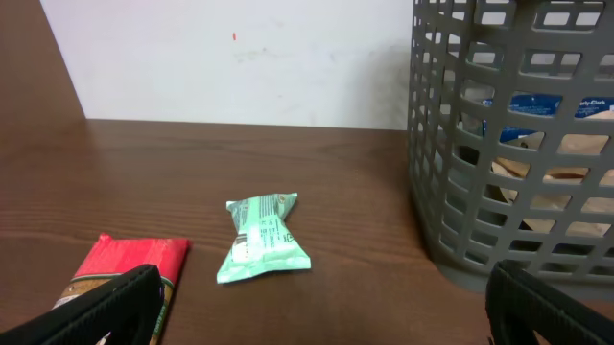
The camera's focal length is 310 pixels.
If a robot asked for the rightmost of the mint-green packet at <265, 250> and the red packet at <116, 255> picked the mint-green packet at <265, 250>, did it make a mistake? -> No.
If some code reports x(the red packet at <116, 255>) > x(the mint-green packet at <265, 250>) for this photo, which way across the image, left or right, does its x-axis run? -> Left.
